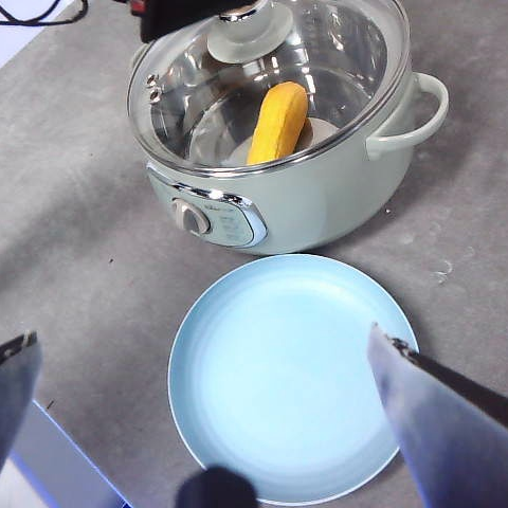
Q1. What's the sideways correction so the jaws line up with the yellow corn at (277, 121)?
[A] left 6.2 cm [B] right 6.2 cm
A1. [B]

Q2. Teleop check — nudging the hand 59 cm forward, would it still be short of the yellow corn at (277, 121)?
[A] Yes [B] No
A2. [B]

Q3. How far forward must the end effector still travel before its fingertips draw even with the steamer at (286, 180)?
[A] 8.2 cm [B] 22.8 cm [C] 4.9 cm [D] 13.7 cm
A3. [B]

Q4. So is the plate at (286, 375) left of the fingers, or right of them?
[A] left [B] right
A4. [B]

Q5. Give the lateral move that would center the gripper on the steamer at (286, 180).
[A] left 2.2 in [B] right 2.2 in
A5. [B]

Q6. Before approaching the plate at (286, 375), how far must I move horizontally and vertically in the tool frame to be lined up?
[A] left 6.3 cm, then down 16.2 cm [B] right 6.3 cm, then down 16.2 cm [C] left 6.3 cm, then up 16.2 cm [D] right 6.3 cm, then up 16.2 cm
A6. [B]

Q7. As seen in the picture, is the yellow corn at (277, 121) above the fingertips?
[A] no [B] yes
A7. [B]

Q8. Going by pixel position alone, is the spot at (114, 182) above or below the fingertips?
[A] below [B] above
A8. [B]

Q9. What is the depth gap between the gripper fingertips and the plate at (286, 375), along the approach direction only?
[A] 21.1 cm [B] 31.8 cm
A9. [A]

